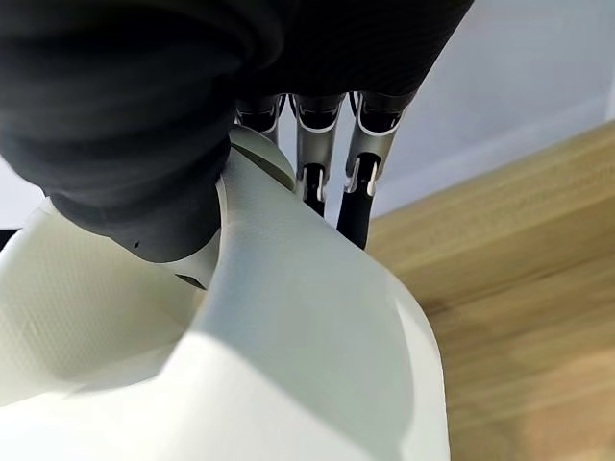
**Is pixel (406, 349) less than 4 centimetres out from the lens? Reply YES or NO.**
NO

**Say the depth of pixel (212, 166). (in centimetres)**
The depth is 6.9 centimetres.

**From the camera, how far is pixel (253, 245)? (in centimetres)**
Roughly 6.9 centimetres.

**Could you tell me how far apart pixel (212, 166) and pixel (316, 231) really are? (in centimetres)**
3.0 centimetres or so.

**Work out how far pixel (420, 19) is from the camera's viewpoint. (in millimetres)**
Close to 63 millimetres.

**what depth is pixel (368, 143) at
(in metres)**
0.132 metres from the camera.

